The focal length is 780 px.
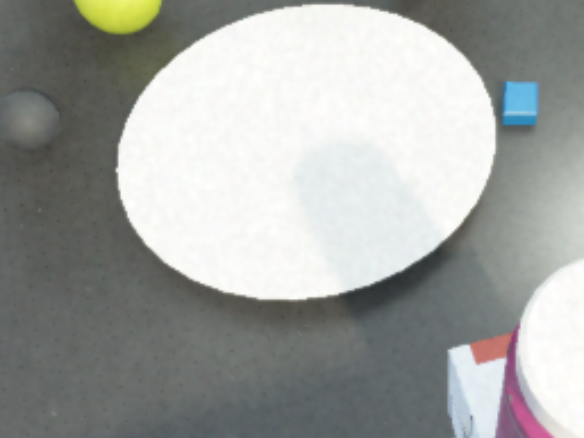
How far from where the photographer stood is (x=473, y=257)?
19.59 inches

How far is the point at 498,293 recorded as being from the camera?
0.479 meters

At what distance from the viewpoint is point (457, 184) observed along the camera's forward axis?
1.688 feet

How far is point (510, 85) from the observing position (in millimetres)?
560

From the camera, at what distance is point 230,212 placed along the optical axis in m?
0.548

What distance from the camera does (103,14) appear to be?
0.638 meters

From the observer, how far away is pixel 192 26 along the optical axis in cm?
67.0

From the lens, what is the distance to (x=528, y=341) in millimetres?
200
